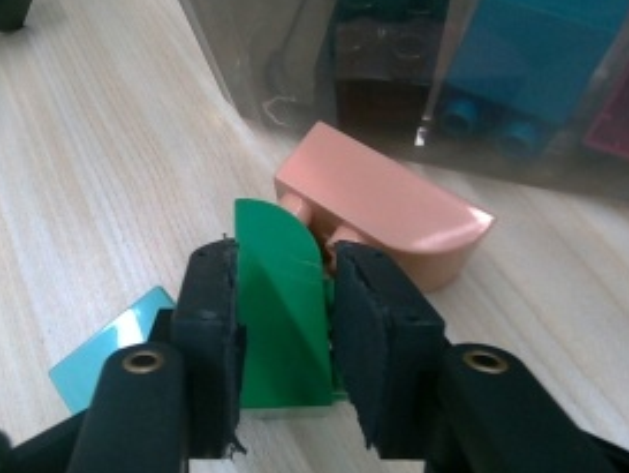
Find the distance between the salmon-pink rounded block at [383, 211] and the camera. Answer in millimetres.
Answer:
~117 mm
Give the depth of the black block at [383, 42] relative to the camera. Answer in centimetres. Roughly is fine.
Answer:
~12 cm
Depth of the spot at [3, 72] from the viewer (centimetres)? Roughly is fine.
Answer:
~18 cm
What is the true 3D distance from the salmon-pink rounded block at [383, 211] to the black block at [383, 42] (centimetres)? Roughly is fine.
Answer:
~4 cm
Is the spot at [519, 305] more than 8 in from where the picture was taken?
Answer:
no
